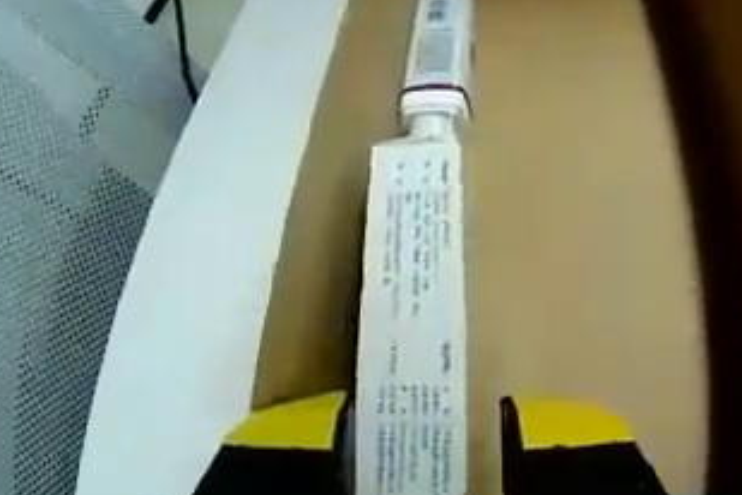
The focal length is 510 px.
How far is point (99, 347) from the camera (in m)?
0.245
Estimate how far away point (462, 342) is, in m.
0.118
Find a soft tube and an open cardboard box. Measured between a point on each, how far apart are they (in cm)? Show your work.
Soft tube: pixel (416, 330), depth: about 12.0 cm
Open cardboard box: pixel (618, 210), depth: about 19.6 cm
Difference across the image: about 8.4 cm
Depth difference = 19.6 - 12.0 = 7.6 cm
Straight-line distance = sqrt(difference across the image^2 + depth difference^2) = sqrt(8.4^2 + 7.6^2) = 11.3 cm
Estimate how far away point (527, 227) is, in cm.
19.8
